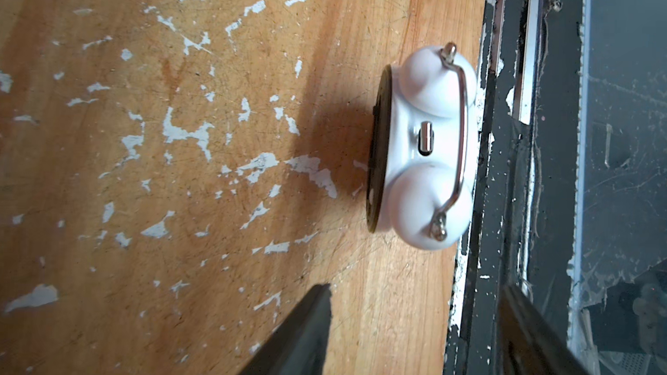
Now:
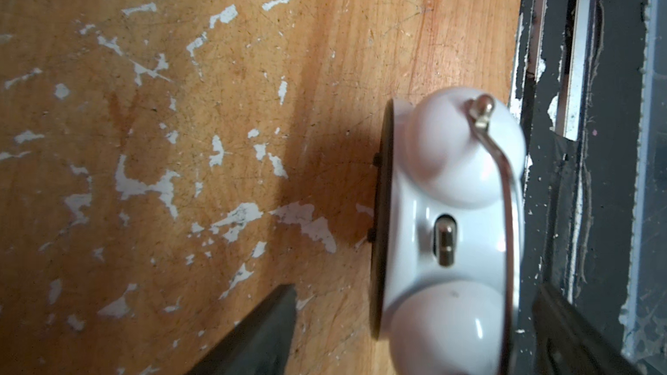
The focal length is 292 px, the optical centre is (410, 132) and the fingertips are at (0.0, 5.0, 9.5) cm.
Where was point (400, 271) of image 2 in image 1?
[396, 159]
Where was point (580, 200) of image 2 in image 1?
[533, 171]
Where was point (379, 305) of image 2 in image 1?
[381, 189]
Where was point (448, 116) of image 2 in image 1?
[428, 57]
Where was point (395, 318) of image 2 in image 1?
[393, 189]
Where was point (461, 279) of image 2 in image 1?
[436, 162]
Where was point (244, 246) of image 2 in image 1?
[263, 187]
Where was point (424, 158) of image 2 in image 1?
[413, 81]
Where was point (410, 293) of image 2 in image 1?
[402, 172]
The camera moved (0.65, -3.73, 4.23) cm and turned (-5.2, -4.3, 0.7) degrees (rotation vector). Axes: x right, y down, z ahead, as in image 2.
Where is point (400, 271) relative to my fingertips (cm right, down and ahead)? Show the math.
In image 1: (396, 159)
Lens distortion: small
Corrected for the turn = (396, 159) rotated by (5.2, 4.3, -0.7) degrees = (418, 132)
Disparity in y = 132 − 271 = -139 px
Pixels from centre = 132 − 132 = 0 px
Depth = (focal length × move down − pixels from centre × move ahead) ÷ disparity = (292 × (-3.73) − 0 × 4.23) ÷ (-139) = (-1089.16 − 0) ÷ (-139) = -1089.16 ÷ (-139) = 7.8 cm
Right of the camera ≈ -0.3 cm
Down from the camera ≈ 3.5 cm
Offset = (right, down, depth) − fingertips = (-0.3, 3.5, 7.8) − (0.0, 5.0, 9.5) = (-0.3, -1.5, -1.7) cm
Between the fingers? no
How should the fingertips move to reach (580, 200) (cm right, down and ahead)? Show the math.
In image 1: (533, 171)
Lens distortion: small
Corrected for the turn = (533, 171) rotated by (5.2, 4.3, -0.7) degrees = (559, 143)
Disparity in y = 143 − 200 = -57 px
Pixels from centre = 143 − 132 = 11 px
Depth = (focal length × move down − pixels from centre × move ahead) ÷ disparity = (292 × (-3.73) − 11 × 4.23) ÷ (-57) = (-1089.16 − 46.53) ÷ (-57) = -1135.69 ÷ (-57) = 19.9 cm
Right of the camera ≈ 11.6 cm
Down from the camera ≈ 4.4 cm
Offset = (right, down, depth) − fingertips = (11.6, 4.4, 19.9) − (0.0, 5.0, 9.5) = (11.6, -0.6, 10.4) cm
Between the fingers? no
